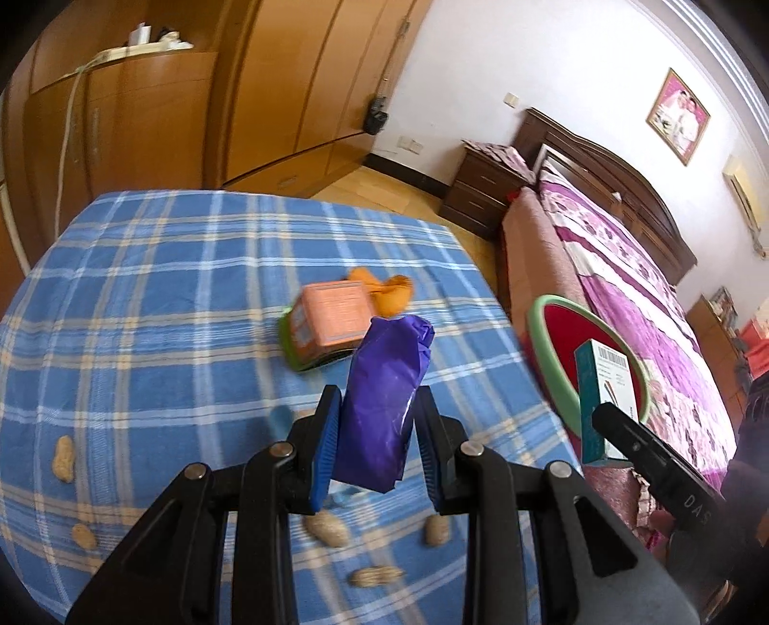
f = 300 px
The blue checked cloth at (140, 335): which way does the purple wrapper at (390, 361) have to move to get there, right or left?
left

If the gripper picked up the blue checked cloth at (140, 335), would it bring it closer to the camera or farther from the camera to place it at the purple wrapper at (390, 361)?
closer

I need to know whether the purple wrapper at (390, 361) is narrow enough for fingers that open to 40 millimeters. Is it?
yes

